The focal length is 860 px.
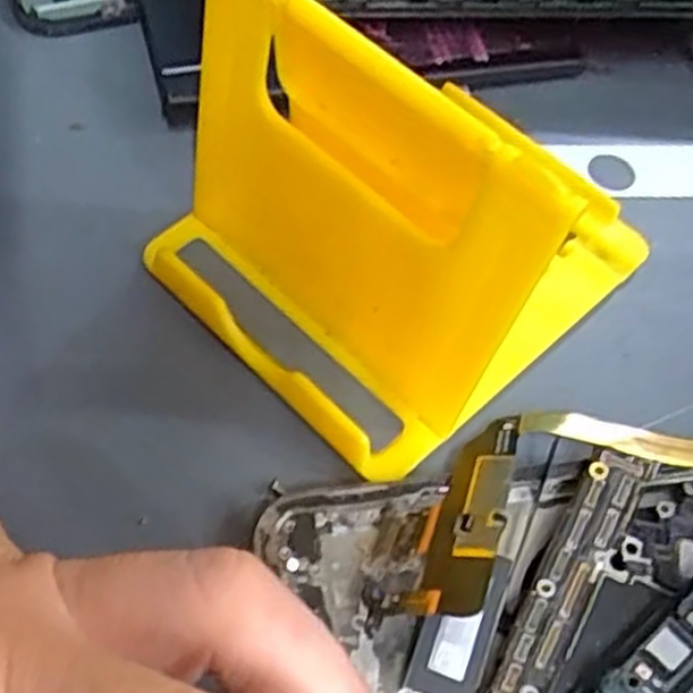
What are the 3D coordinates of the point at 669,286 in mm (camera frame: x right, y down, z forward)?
(67, -12, 191)

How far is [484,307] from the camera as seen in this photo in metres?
0.14

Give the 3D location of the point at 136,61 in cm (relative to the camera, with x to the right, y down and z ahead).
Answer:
(-5.0, -6.7, 20.7)

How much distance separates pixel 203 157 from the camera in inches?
6.69

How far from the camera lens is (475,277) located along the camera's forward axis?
0.14m

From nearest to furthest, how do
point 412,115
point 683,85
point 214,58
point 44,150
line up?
point 412,115
point 214,58
point 44,150
point 683,85

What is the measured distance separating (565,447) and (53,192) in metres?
0.12

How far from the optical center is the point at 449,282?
0.14 meters

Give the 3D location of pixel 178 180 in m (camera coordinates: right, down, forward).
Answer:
(-0.037, -0.036, 0.187)

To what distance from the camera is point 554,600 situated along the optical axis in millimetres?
141

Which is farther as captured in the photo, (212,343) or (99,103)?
(99,103)

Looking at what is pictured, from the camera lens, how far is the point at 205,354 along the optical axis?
6.67 inches

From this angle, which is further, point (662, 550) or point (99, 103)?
point (99, 103)

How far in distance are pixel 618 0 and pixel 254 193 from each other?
3.82 inches

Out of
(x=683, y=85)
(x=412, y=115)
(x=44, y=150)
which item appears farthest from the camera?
(x=683, y=85)

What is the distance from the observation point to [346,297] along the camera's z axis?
161 millimetres

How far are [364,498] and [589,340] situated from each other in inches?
2.34

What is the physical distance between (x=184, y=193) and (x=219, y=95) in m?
0.03

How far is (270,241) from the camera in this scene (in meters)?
0.17

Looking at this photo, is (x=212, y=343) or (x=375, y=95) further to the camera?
(x=212, y=343)

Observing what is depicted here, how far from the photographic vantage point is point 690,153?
0.21 m

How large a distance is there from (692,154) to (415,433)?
0.10 meters

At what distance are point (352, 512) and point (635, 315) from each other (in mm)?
75
